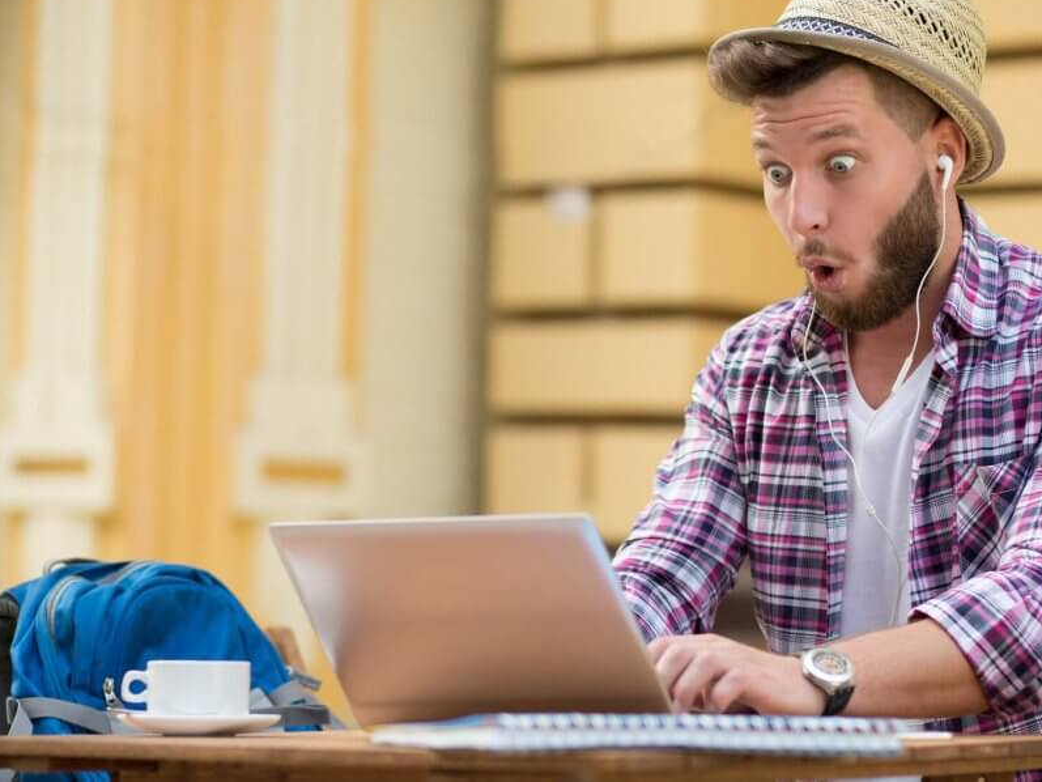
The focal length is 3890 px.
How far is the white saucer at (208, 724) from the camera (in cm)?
408.0
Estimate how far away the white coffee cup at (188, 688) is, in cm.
419.6
